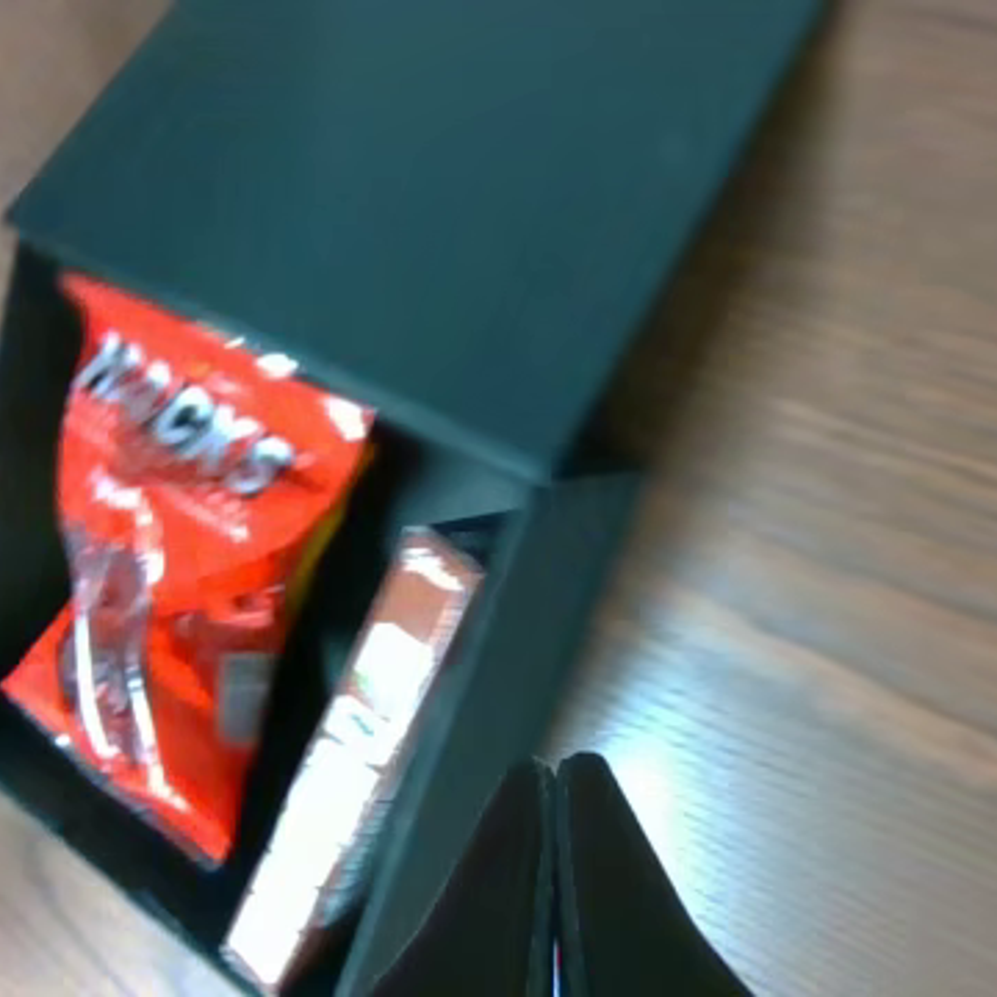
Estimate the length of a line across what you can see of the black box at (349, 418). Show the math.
True size ≈ 20.8 cm
Endpoints: (10, 293), (626, 521)
Size in pixels = sqrt((626 - 10)^2 + (521 - 293)^2) = 657 px
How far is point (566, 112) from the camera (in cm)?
24.2
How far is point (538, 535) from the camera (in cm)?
22.5
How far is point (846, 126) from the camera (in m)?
0.25
